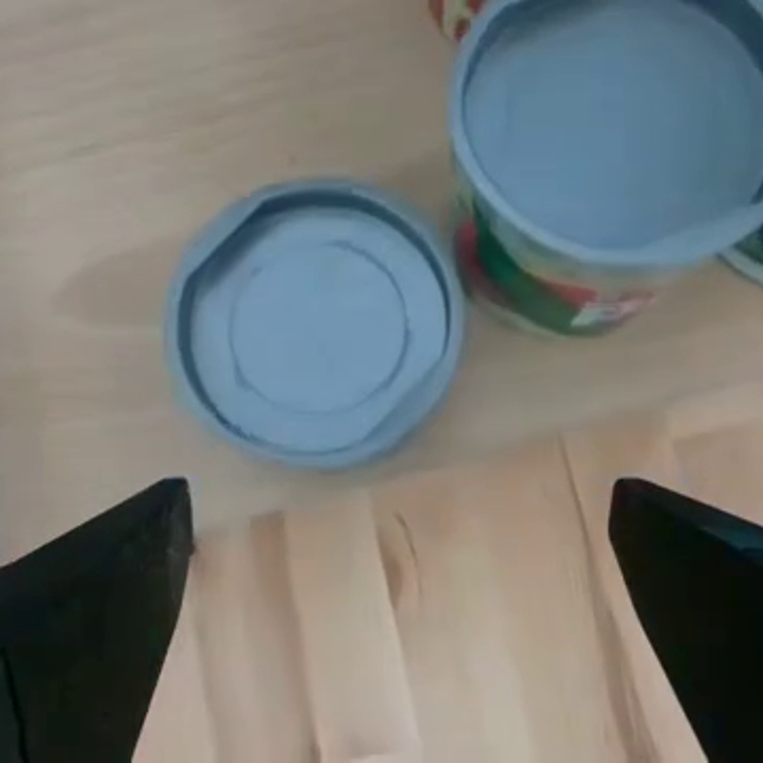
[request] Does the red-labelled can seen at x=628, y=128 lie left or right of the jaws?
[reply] right
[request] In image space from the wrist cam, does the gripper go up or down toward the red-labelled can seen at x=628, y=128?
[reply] up
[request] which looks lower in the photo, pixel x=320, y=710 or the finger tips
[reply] pixel x=320, y=710
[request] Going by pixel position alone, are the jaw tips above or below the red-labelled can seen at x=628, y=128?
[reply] below
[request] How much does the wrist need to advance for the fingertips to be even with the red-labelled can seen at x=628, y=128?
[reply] 4.1 centimeters
